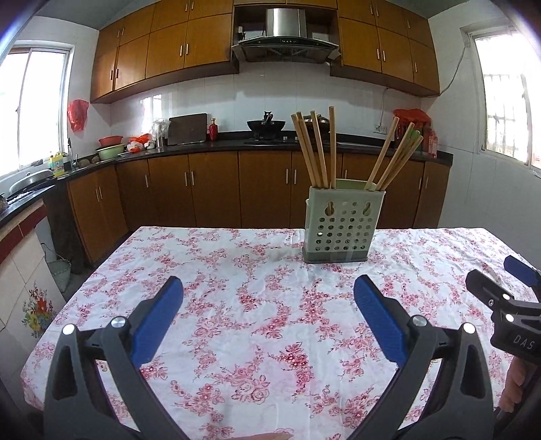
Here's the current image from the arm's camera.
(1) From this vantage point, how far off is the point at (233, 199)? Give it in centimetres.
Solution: 153.0 cm
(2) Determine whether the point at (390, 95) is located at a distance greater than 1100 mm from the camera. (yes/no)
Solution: yes
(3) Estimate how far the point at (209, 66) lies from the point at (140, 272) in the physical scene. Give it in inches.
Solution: 67.9 in
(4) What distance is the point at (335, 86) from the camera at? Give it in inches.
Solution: 64.5 in
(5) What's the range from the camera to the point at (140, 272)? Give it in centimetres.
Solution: 32.2 cm
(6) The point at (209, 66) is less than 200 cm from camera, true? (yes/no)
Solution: yes
